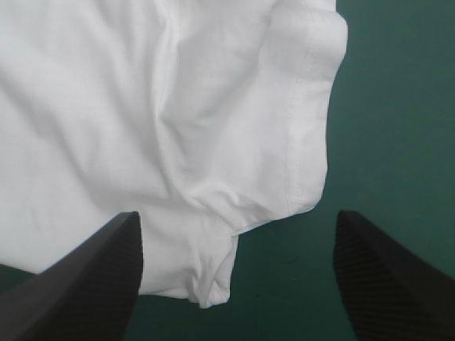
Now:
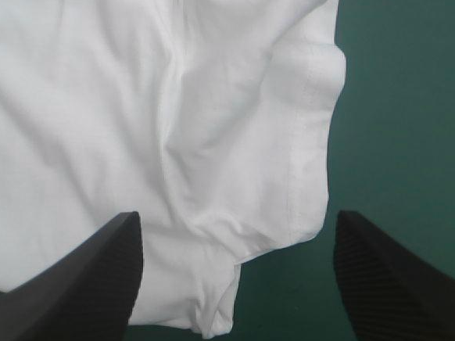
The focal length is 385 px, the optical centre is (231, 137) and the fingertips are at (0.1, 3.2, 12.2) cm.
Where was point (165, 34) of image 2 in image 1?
out of view
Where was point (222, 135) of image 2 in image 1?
[219, 104]
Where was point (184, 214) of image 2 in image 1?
[181, 185]
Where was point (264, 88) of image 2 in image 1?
[263, 56]
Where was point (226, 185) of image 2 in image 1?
[223, 156]
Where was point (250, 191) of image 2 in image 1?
[248, 162]
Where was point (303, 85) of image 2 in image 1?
[303, 54]
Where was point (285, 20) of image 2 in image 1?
out of view
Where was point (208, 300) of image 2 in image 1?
[205, 270]
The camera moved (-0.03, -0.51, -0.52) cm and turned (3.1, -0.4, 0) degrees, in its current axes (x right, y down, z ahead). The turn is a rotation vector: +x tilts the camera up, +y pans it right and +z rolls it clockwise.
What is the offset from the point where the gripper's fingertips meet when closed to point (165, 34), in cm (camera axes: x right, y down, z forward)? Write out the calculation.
Same point in image 1: out of view, so can't triangulate
Estimated depth ≈ 23.6 cm
Right of the camera = (x − centre x) × depth ÷ focal length = (165 − 231) × 23.6 ÷ 385 = -4.0 cm
Down from the camera = (y − centre y) × depth ÷ focal length = (34 − 137) × 23.6 ÷ 385 = -6.3 cm
From the fingertips = (right, down, depth) − fingertips = (-4.0, -6.3, 23.6) − (0.1, 3.2, 12.2) = (-4.1, -9.5, 11.4) cm
Between the fingers? no
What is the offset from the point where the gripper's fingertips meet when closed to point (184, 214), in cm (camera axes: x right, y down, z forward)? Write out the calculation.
Same point in image 1: (181, 185)
Lens distortion: small
Corrected for the turn = (181, 185) rotated by (-3.1, 0.4, 0) degrees = (183, 206)
Parallax in y = 206 − 214 = -8 px, too small to triangulate
Estimated depth ≈ 23.1 cm
Right of the camera = (x − centre x) × depth ÷ focal length = (184 − 231) × 23.1 ÷ 385 = -2.8 cm
Down from the camera = (y − centre y) × depth ÷ focal length = (214 − 137) × 23.1 ÷ 385 = 4.6 cm
From the fingertips = (right, down, depth) − fingertips = (-2.8, 4.6, 23.1) − (0.1, 3.2, 12.2) = (-2.9, 1.4, 10.9) cm
Between the fingers? no
